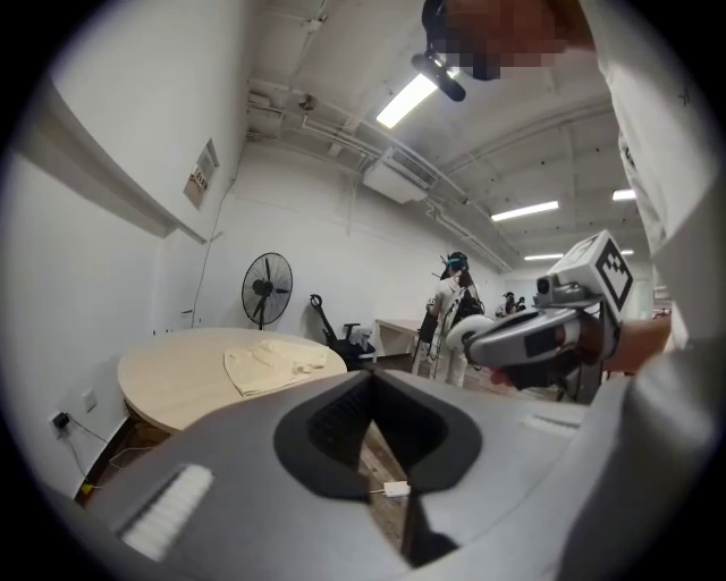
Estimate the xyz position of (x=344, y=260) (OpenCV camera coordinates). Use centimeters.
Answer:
(-35.1, -42.3, 252.0)

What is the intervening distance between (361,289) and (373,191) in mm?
1758

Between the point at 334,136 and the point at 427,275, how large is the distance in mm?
2951

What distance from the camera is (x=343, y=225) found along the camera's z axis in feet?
8.215

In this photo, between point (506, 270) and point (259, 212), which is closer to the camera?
point (259, 212)

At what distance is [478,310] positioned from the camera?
1.241 metres

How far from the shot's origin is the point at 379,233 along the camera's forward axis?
285.5 cm

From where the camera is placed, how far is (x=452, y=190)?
292.7 centimetres

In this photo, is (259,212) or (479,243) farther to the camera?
(479,243)

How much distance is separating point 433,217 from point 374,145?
1.717m

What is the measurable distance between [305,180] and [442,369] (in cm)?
289.4

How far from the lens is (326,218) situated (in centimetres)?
236.4

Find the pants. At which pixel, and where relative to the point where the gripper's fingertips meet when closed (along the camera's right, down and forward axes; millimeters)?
(271,367), offset (-390, 259, 483)

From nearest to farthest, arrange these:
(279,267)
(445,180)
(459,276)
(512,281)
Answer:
(459,276), (279,267), (445,180), (512,281)

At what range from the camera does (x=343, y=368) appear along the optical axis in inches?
29.15

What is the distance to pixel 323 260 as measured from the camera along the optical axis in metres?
2.356

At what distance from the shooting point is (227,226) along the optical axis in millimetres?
1669

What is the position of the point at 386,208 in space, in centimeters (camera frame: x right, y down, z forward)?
(33.4, -146.1, 292.6)
